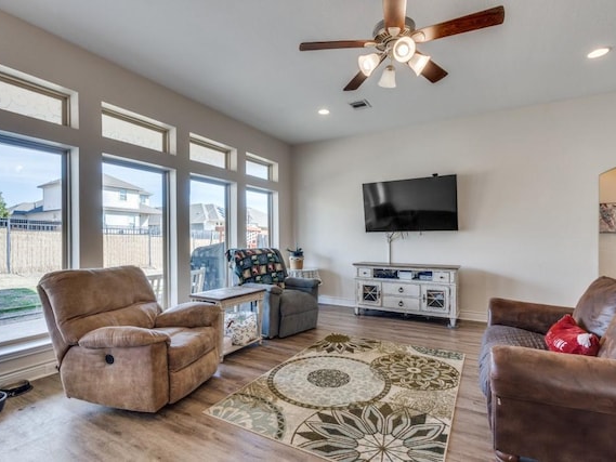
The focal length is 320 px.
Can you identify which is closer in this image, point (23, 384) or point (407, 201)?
point (23, 384)

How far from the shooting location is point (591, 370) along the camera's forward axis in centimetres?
144

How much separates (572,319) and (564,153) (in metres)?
2.85

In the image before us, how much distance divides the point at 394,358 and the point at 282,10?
3227 mm

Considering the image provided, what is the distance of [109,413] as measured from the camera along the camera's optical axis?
2200 millimetres

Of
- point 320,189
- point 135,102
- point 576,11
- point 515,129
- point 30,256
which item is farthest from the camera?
point 320,189

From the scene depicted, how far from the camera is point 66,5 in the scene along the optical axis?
2438mm

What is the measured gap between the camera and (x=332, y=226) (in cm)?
566

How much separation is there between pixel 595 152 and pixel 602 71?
103 cm

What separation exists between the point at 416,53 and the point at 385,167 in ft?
9.98

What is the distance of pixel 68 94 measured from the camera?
301 centimetres

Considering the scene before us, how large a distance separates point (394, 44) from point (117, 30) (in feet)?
7.66

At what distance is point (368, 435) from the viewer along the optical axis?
195cm

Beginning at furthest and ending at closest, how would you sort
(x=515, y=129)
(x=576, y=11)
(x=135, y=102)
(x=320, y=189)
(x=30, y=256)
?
(x=320, y=189), (x=515, y=129), (x=135, y=102), (x=30, y=256), (x=576, y=11)

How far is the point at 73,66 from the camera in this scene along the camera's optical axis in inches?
116

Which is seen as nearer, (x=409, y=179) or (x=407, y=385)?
(x=407, y=385)

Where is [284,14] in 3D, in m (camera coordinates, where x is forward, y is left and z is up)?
(2.48, 0.19, 1.70)

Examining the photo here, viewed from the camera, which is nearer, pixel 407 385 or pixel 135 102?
pixel 407 385

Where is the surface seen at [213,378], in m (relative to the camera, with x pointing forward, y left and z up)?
(2.74, 0.81, -1.27)

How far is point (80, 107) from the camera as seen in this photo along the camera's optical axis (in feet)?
9.82

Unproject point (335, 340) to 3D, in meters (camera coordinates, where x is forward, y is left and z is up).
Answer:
(3.66, -0.32, -1.27)

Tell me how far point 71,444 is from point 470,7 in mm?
3977

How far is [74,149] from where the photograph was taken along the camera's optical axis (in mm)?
3013
